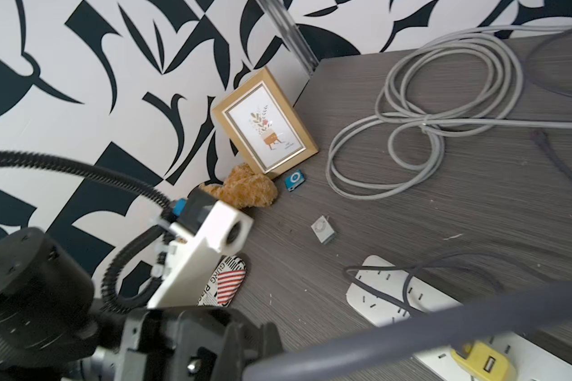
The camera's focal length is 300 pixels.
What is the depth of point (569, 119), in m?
0.377
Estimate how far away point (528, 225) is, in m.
0.348
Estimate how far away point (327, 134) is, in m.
0.640
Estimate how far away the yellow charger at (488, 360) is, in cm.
24.0
